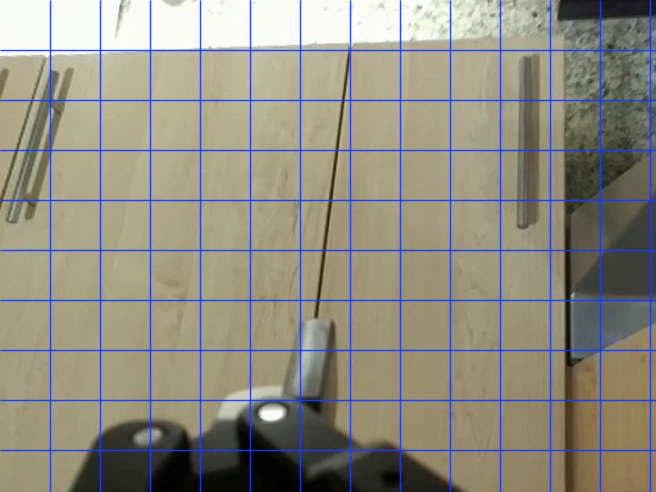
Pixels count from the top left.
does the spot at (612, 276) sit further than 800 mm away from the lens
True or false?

false

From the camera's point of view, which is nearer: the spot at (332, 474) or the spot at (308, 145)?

spot at (332, 474)

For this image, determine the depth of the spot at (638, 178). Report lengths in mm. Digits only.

595

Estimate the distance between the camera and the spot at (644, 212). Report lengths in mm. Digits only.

578

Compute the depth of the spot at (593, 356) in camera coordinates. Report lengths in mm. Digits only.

627

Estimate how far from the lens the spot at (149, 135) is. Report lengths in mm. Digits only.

887

